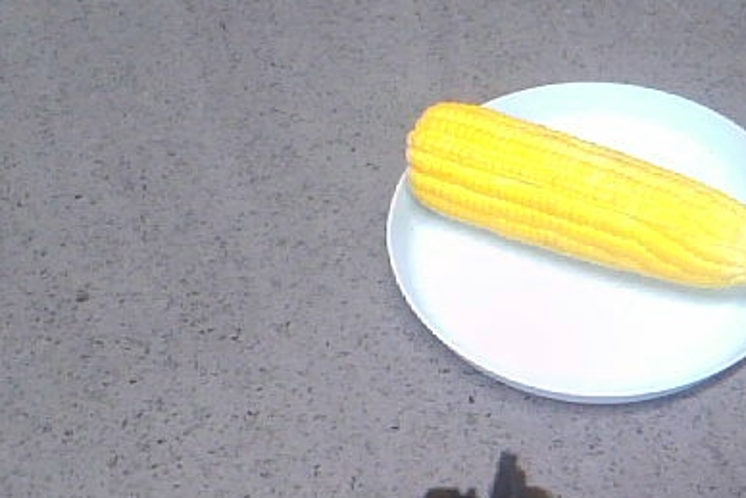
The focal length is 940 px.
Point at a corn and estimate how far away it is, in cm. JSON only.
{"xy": [514, 177], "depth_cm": 39.3}
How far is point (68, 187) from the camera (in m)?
0.46
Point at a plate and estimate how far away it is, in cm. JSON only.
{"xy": [552, 325], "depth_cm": 40.0}
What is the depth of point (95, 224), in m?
0.45
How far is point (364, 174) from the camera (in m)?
0.46
